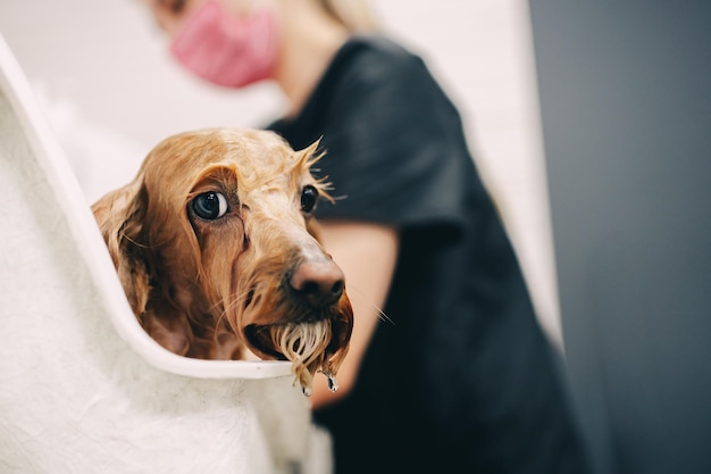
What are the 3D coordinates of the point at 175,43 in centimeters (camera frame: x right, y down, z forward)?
(-15, -16, 38)

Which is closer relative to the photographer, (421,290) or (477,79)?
(421,290)

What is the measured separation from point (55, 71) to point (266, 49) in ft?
3.04

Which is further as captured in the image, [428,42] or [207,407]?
[428,42]

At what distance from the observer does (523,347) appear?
0.61 metres

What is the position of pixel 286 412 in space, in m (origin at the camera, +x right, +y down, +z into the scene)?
(-0.04, 0.09, 0.23)

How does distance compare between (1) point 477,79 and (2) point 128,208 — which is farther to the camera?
(1) point 477,79

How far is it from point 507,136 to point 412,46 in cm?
31

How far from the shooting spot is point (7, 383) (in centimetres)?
21

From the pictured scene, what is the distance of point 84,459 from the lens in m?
0.20

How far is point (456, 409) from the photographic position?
0.56 meters

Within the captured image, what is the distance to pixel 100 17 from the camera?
3.55 ft

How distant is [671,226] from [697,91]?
5.5 inches

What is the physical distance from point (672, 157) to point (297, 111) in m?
0.39

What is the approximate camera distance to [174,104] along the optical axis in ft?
3.52

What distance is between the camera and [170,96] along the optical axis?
3.54 ft

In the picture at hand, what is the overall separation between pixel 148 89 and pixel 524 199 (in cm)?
94

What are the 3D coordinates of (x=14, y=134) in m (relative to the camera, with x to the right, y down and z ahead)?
(-0.16, -0.05, 0.21)

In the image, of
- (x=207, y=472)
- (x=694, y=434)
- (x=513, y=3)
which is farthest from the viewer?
(x=513, y=3)

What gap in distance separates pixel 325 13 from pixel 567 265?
55cm

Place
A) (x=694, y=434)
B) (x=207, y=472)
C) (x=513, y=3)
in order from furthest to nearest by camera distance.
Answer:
(x=513, y=3)
(x=694, y=434)
(x=207, y=472)

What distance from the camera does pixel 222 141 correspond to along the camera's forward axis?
8.1 inches

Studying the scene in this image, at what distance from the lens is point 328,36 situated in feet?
1.73
